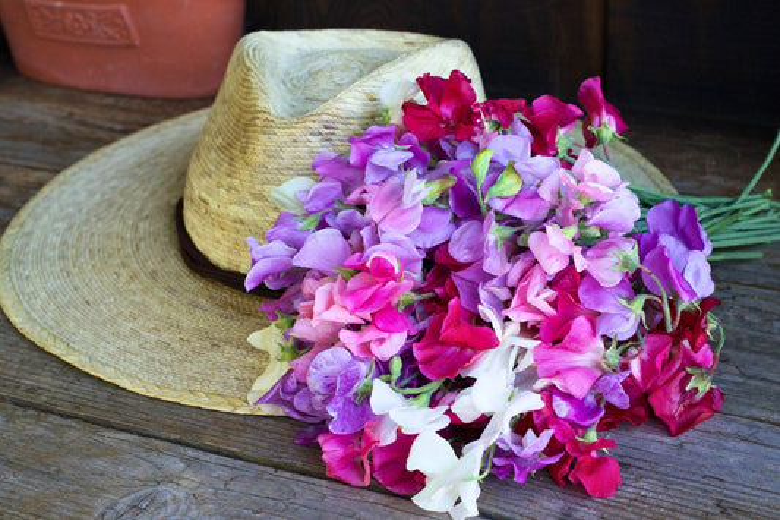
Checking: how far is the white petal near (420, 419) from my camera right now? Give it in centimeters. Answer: 67.2 cm
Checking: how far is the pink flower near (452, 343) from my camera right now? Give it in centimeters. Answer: 67.8 cm
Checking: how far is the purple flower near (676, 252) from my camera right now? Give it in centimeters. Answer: 70.0 cm
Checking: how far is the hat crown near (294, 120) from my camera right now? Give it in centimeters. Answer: 80.1 cm
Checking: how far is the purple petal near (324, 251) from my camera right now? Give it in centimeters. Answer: 70.1 cm
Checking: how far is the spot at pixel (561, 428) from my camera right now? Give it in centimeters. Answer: 69.0 cm
